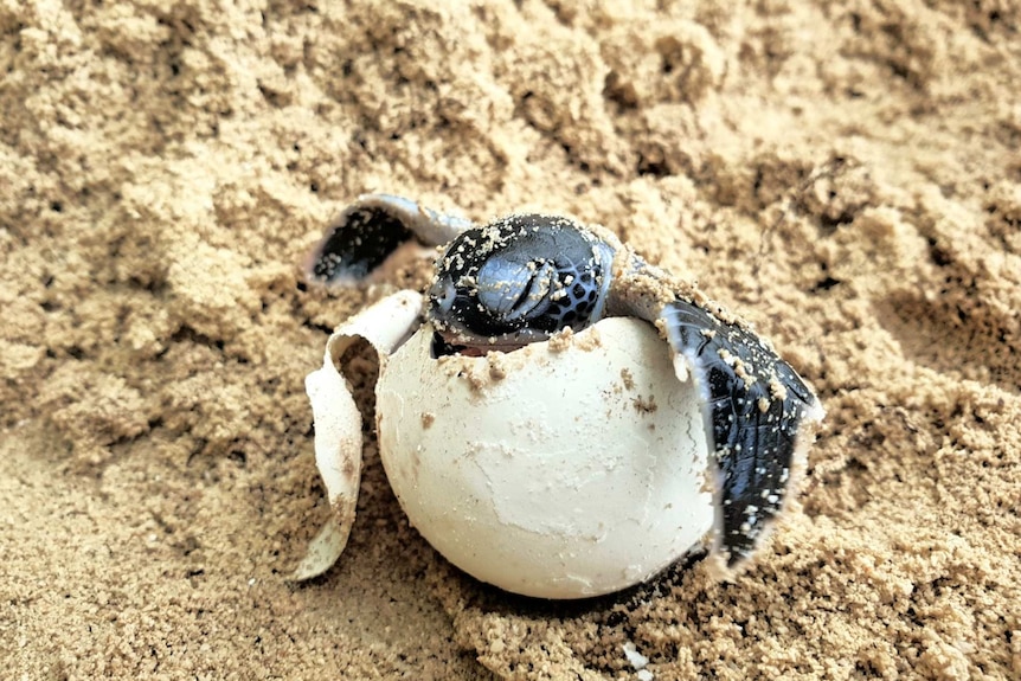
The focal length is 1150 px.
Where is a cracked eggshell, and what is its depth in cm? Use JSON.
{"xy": [550, 457], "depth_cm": 13.4}
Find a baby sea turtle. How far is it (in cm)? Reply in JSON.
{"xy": [573, 297], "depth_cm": 14.4}
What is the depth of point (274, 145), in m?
0.181
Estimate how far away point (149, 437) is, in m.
0.170
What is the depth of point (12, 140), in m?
0.177
